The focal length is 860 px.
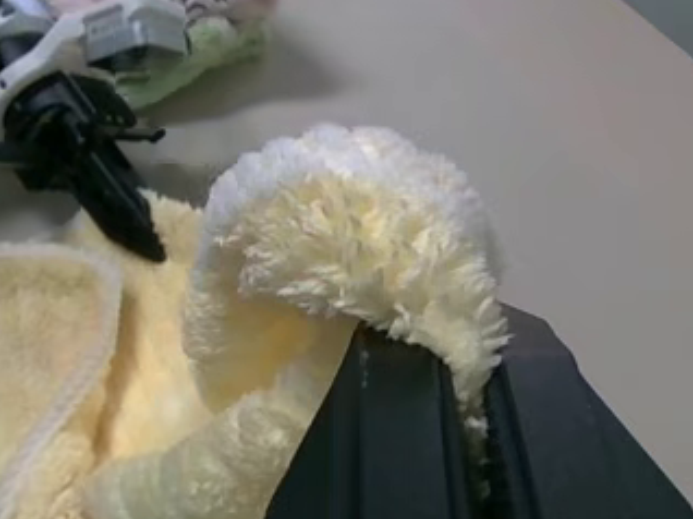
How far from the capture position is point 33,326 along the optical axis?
0.400 metres

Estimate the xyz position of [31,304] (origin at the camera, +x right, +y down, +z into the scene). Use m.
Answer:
(-0.149, 0.021, 0.408)

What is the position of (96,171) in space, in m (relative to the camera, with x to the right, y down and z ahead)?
(-0.125, -0.044, 0.430)

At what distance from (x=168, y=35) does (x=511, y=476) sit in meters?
0.398

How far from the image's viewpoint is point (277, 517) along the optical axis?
6.7cm

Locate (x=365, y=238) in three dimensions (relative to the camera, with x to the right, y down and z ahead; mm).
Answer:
(2, -2, 88)

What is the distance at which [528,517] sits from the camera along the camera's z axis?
2.54 inches

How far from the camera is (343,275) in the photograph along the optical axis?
8.8 centimetres

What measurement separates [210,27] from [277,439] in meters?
0.460

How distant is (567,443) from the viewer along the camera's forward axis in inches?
2.73

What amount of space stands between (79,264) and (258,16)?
0.231 metres

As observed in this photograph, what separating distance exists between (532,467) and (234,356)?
0.058m

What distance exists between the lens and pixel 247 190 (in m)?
0.102

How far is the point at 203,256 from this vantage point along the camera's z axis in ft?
0.366

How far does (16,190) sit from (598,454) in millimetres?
453

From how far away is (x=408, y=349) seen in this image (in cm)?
7.9

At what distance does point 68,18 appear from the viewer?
0.420 meters
